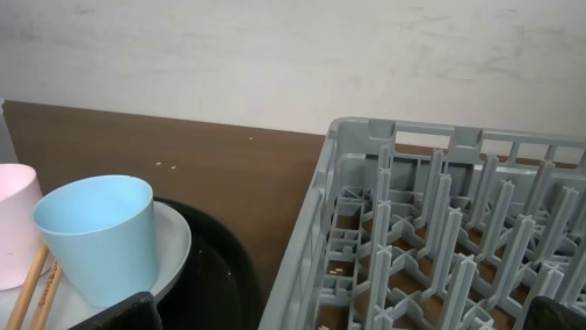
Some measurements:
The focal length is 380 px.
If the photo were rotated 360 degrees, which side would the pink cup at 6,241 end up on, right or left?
left
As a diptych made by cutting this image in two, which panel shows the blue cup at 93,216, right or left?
left
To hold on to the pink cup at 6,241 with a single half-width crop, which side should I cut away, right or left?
right
